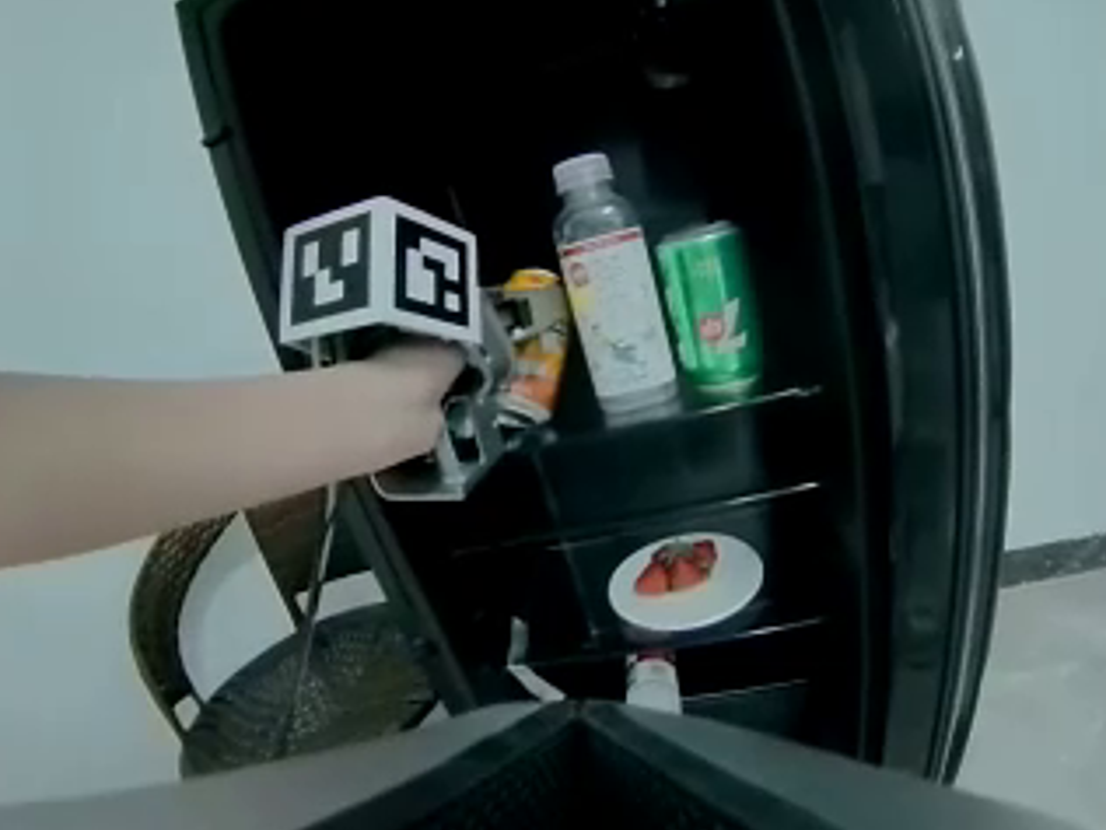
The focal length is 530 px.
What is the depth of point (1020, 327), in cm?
69.3
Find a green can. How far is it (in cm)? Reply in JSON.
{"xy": [701, 264], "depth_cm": 34.0}
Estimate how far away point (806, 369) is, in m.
0.330
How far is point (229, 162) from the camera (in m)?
0.283
